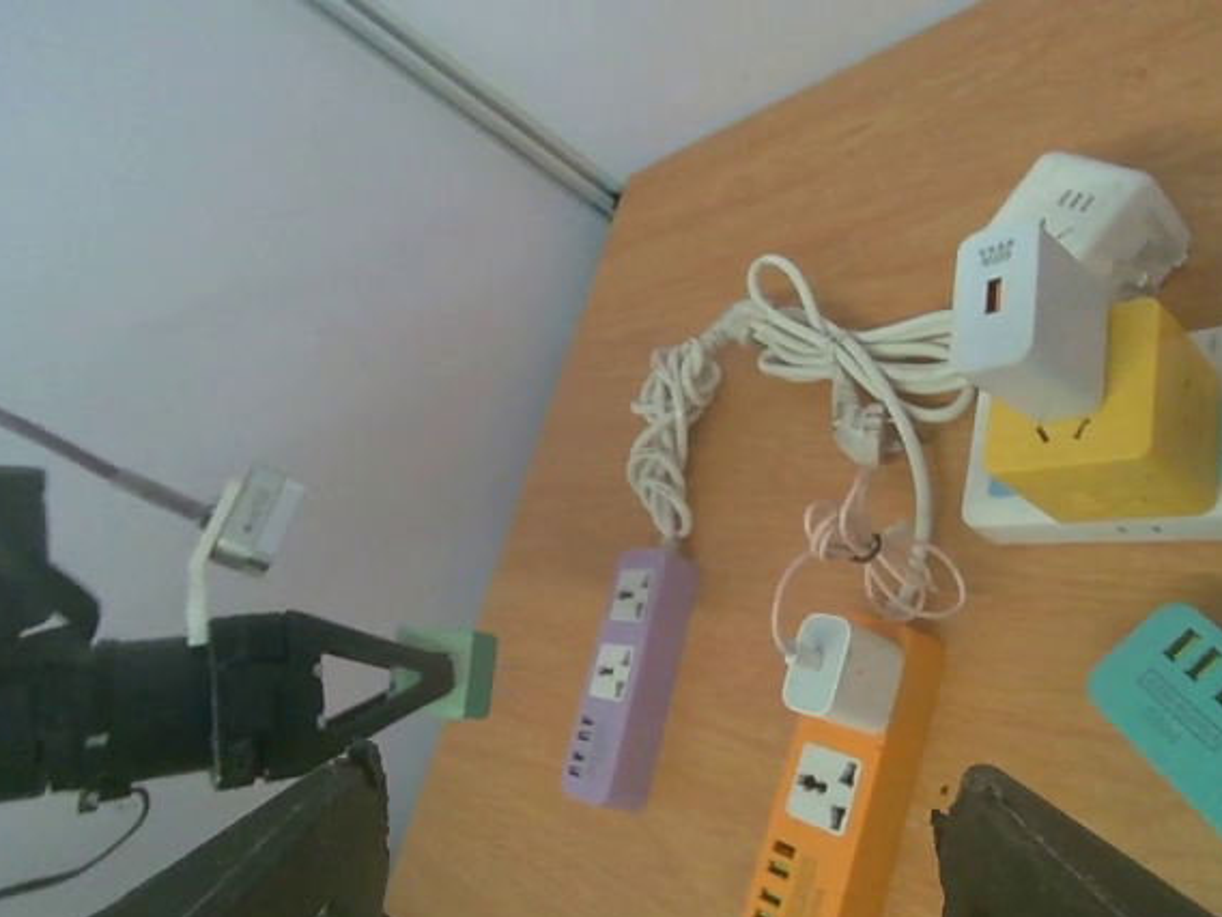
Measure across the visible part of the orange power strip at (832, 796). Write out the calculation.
True span ≈ 5.6 cm
Edge pixels: (782, 783), (905, 816)
Span in pixels = √((905 - 782)² + (816 - 783)²) = 127 px
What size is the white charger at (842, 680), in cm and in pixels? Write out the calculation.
True span ≈ 4.0 cm
Edge pixels: (831, 720), (857, 627)
Span in pixels = √((857 - 831)² + (720 - 627)²) = 97 px
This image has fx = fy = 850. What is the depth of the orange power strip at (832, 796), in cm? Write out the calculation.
Distance = focal length · true span / span in pixels = 850 · 5.6 / 127 = 37.5 cm
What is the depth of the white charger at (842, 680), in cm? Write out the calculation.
Distance = focal length · true span / span in pixels = 850 · 4.0 / 97 = 35.1 cm
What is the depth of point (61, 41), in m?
0.593
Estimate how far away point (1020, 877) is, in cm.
7.5
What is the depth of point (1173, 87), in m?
0.408
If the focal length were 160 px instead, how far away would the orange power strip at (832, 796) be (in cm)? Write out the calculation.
Distance = focal length · true span / span in pixels = 160 · 5.6 / 127 = 7.1 cm
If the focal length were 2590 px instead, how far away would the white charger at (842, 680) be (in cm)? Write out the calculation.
Distance = focal length · true span / span in pixels = 2590 · 4.0 / 97 = 106.8 cm
